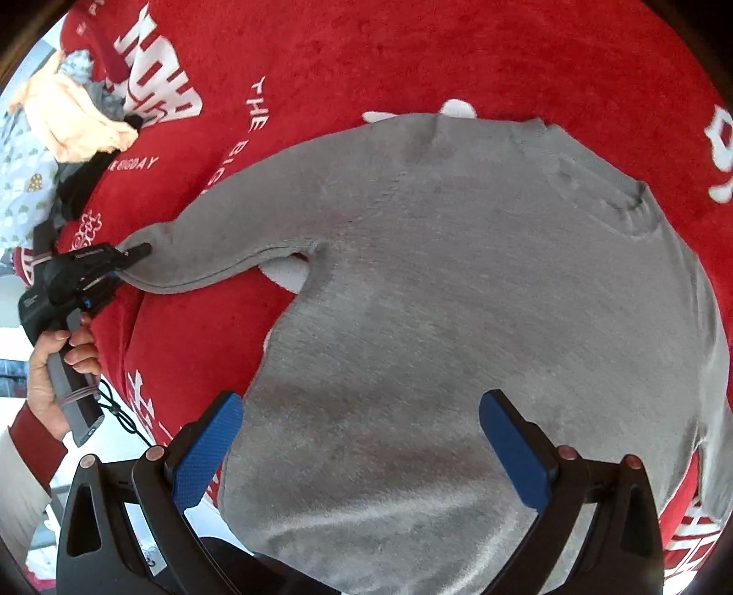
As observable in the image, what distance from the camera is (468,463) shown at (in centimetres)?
15.1

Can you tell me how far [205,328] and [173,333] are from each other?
54 mm

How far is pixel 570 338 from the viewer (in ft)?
0.515

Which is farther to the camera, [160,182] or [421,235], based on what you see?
[160,182]

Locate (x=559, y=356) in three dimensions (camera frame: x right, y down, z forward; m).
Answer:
(0.133, 0.030, 0.156)

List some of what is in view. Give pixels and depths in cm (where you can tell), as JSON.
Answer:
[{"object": "red cloth", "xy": [458, 55]}, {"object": "grey sweater", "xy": [481, 284], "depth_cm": 17.8}]

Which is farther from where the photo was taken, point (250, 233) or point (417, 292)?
point (250, 233)

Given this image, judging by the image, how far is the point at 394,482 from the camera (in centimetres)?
15.4

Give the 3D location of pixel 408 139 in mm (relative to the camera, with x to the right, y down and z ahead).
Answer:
(43, -158, 222)

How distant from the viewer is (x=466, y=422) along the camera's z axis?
0.158 meters

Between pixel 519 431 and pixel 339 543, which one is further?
pixel 339 543

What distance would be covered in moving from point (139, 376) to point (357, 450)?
28.7cm

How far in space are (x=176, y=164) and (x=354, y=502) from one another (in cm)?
49.8

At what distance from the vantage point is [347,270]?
193 mm

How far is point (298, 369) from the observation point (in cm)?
18.8

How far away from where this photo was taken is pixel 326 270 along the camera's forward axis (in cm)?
19.6

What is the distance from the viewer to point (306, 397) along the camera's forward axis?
0.182 metres

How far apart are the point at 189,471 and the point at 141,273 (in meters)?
0.274
